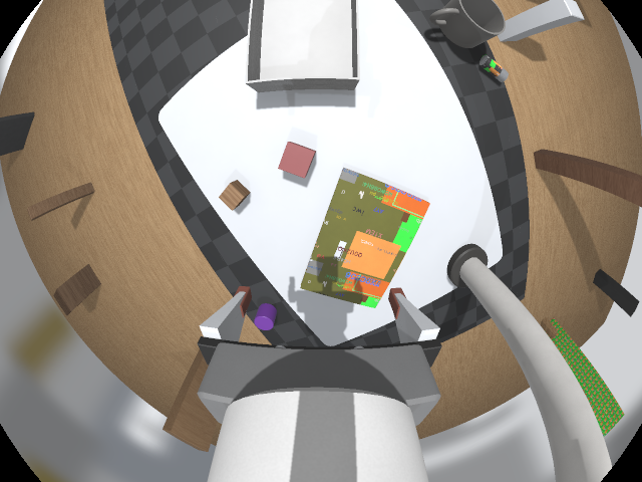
the camera and the cube seen at <297, 159> more than 14 cm apart? True or false?
=> True.
How far back from the lens is the bin seen at <303, 45>?
=> Roughly 25.0 cm.
Hey, which is nearer the camera, the battery seen at <494, 68> or the mug seen at <464, 31>?
=> The mug.
How far from the camera would you say the cylinder seen at <265, 316> is?
=> Roughly 40.1 cm.
Is the camera more than 26 cm away from the book seen at <362, 239>? True or false?
=> True.
Okay, the surface at <458, 201> versus the surface at <323, 340>: which one's closer to the camera?
=> The surface at <458, 201>.
What's the depth of the surface at <166, 64> in this frame?
=> Roughly 24.9 cm.
Between the surface at <156, 201> and the surface at <111, 266>, which is nearer the lens?
=> The surface at <156, 201>.
